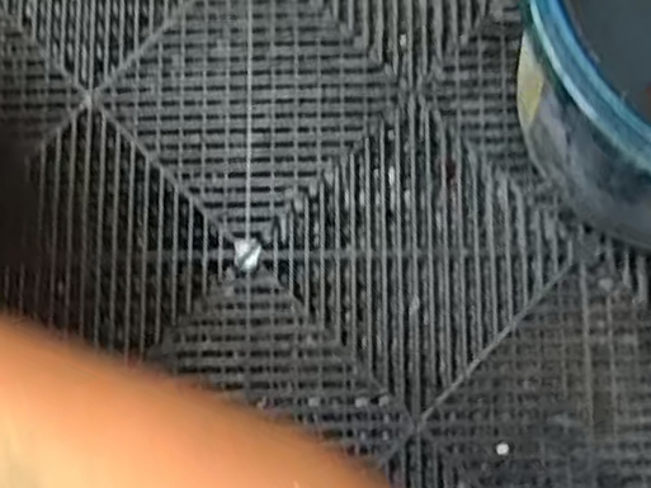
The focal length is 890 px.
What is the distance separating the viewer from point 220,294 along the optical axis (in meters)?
0.77

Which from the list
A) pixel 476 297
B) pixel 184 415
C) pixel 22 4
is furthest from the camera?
pixel 22 4

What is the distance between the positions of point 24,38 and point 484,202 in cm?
43.7

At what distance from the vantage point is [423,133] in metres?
0.77

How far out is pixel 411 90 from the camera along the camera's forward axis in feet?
2.56

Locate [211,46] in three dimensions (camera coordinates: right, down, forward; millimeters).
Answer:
(-102, -178, 806)

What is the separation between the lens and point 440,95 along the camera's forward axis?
2.542ft

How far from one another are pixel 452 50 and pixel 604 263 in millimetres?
230

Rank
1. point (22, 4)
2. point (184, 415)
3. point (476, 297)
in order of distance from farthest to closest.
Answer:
point (22, 4) > point (476, 297) > point (184, 415)

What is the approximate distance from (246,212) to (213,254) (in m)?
0.04

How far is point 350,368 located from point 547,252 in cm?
19.2

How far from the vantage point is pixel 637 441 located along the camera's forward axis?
2.356 feet

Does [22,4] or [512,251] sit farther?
[22,4]

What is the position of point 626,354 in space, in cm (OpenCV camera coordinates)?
(25.0, 9.2, 72.9)

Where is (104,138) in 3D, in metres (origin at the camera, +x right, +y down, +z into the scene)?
(-0.193, -0.093, 0.801)

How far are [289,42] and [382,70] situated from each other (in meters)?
0.09

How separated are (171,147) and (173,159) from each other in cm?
1.1

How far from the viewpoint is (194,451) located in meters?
0.28

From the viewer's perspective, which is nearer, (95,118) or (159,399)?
(159,399)

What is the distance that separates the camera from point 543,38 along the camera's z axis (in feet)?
1.50

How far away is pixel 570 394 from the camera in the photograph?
2.397ft

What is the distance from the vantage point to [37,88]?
32.02 inches
